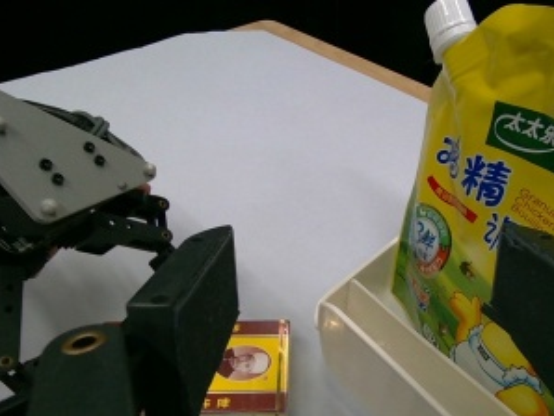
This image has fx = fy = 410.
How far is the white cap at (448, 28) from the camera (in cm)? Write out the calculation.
Physical span ≈ 2.0 cm
Edges: (427, 34), (474, 22)
Apparent span = sqrt((474 - 427)^2 + (34 - 22)^2) = 49 px
Distance = focal length * physical span / apparent span = 410 * 2.0 / 49 = 16.7 cm
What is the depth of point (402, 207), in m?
0.380
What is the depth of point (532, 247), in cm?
8.4
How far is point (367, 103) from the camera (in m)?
0.513
